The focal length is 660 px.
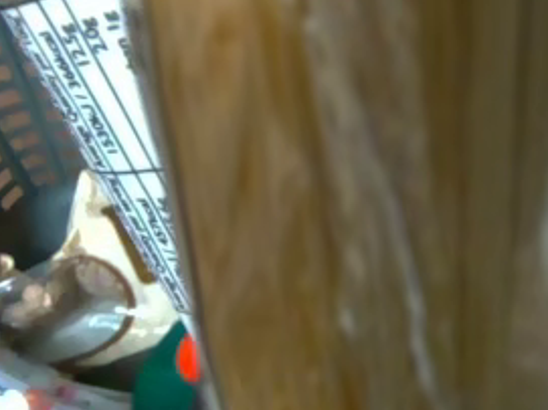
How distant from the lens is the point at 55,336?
1.677 feet

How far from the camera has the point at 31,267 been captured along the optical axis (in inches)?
21.45

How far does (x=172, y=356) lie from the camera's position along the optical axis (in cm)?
46.2

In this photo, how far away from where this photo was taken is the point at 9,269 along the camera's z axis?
51.0cm

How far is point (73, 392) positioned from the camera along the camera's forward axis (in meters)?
0.46

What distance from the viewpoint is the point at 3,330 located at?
0.50m

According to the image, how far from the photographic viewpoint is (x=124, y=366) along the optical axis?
1.661ft

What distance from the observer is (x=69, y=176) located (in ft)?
1.85

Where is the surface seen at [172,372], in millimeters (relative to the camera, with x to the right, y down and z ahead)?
(-61, 106, 448)

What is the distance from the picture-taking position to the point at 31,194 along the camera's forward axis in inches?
22.34

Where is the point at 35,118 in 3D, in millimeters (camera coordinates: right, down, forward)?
(-171, -66, 518)

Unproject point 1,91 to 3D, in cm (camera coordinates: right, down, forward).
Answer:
(-18.6, -8.0, 49.2)
